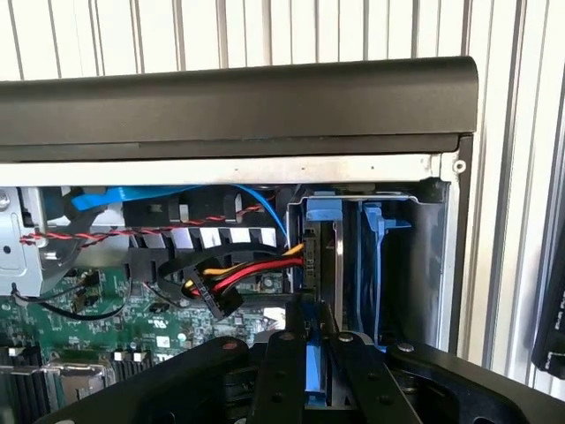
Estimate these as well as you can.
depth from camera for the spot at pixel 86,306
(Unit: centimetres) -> 34.8 cm.
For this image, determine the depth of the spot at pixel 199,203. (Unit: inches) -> Approximately 8.8 in.
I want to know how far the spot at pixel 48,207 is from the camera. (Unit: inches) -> Maybe 7.0 in.
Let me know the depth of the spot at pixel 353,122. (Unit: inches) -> I'd say 5.4 in.
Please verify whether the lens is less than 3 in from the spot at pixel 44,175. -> No
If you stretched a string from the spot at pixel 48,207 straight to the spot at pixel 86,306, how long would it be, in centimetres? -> Looks like 21.0 cm.
